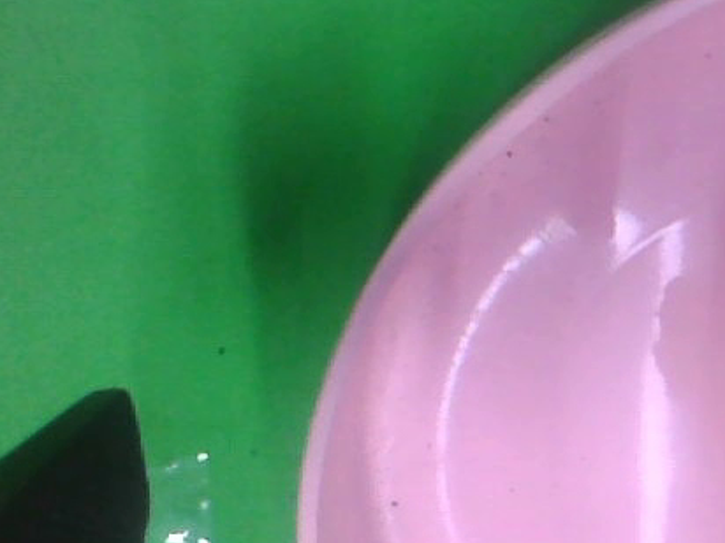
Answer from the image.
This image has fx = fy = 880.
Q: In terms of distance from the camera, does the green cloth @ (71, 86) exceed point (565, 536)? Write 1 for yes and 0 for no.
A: 0
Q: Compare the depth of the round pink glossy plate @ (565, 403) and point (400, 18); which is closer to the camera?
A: point (400, 18)
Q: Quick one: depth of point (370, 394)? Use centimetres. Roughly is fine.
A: 15cm
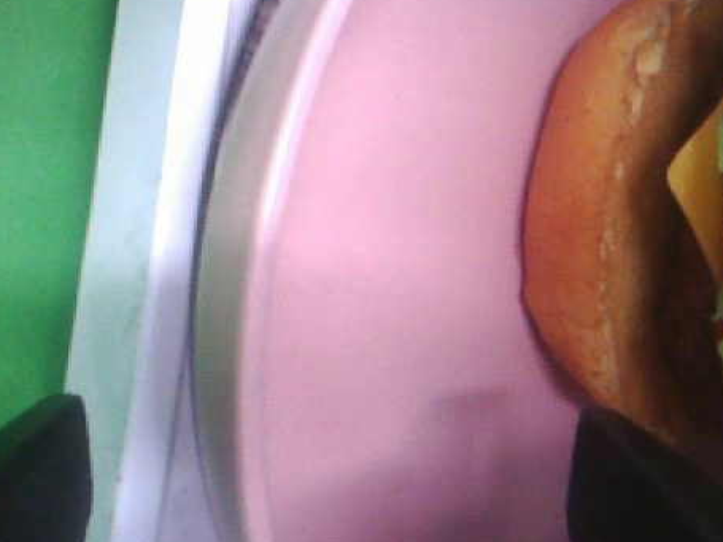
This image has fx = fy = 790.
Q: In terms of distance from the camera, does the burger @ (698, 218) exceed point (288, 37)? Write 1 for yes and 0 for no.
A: 1
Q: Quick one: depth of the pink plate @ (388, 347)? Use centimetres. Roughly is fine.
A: 14cm
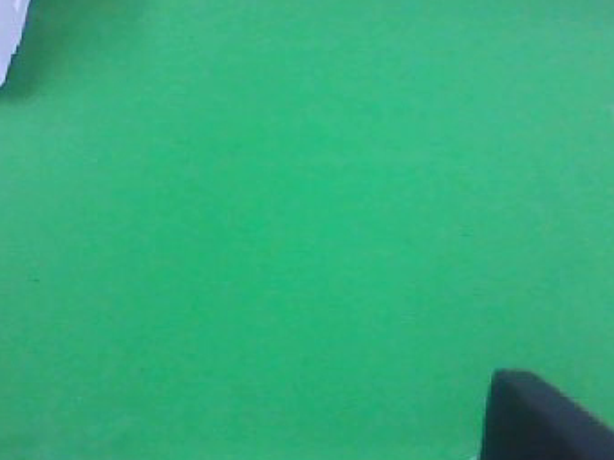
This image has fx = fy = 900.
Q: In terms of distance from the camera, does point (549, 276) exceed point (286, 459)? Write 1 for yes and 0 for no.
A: 1
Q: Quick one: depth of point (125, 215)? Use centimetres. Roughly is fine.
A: 46cm
